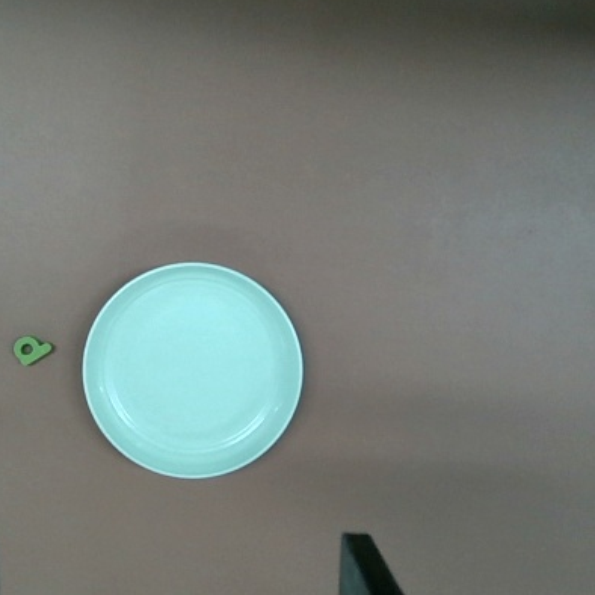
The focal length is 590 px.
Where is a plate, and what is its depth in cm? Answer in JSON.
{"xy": [194, 354], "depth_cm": 55.0}
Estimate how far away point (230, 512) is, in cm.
57.4
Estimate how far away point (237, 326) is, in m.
0.546
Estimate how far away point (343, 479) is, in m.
0.571
